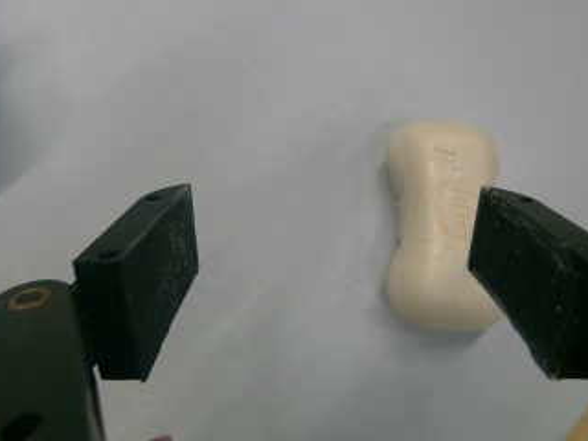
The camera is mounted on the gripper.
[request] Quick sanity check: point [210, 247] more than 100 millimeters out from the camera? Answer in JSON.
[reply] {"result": true}
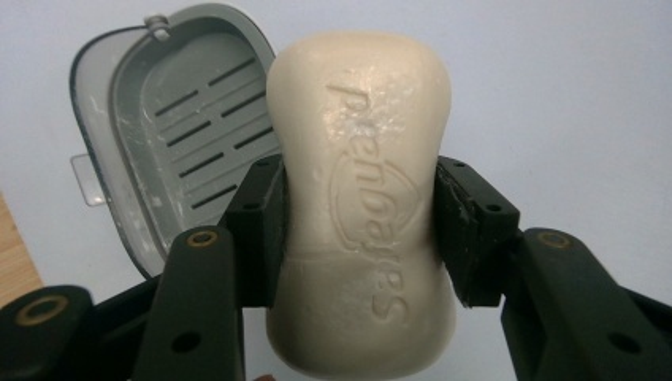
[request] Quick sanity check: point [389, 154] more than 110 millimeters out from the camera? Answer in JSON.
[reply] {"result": false}
